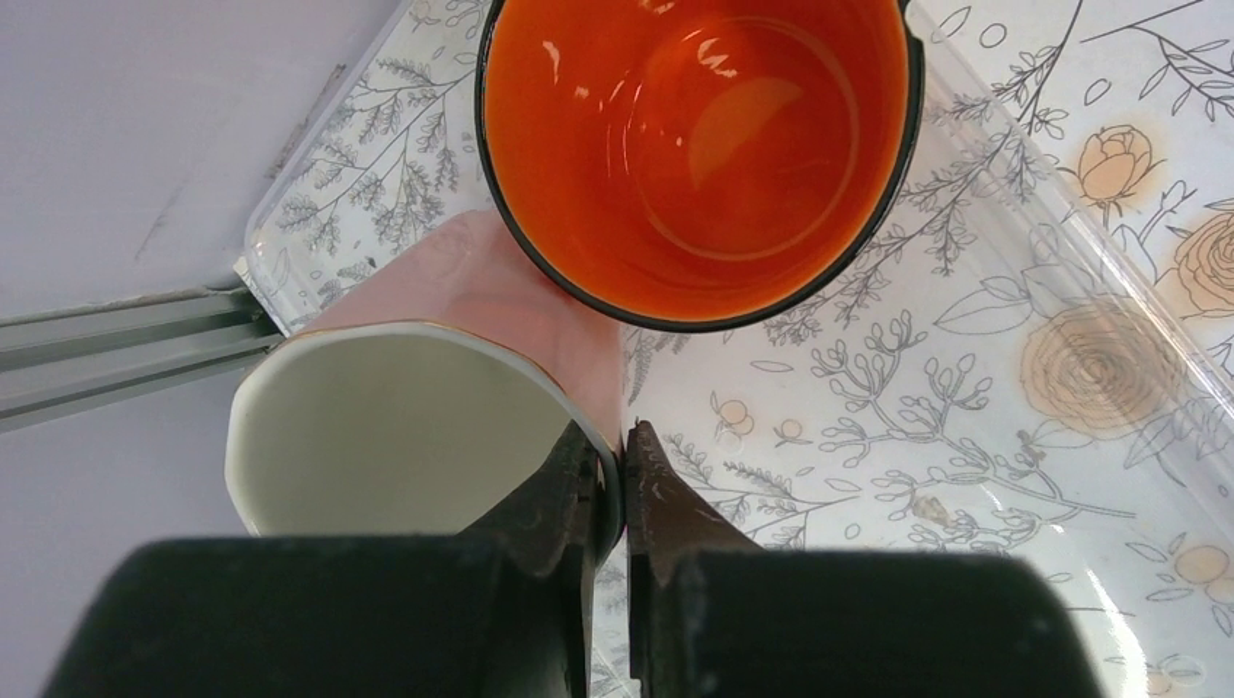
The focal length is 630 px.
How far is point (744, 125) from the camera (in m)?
0.196
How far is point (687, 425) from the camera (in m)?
0.228
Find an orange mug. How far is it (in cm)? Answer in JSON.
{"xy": [696, 127], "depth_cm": 20.1}
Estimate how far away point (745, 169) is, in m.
0.198
